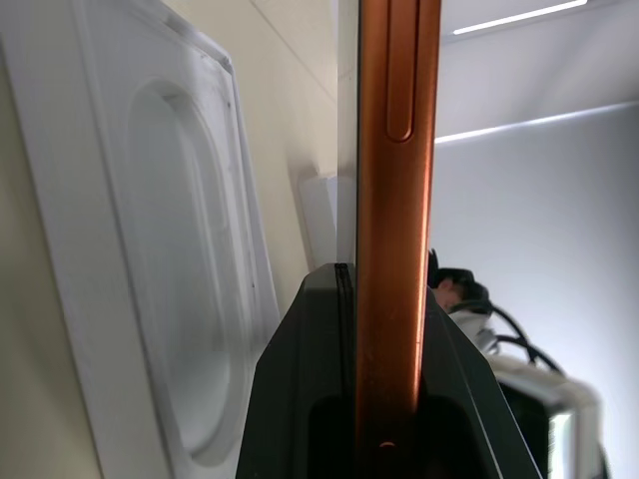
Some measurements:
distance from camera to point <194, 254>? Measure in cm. 16.6 centimetres.
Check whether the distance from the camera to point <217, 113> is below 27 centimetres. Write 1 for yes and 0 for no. 1
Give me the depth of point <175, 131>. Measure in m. 0.164 metres.
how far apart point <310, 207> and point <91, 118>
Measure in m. 0.257 metres.
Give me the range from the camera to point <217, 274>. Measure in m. 0.182 metres.
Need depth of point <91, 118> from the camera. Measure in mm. 115 millimetres.
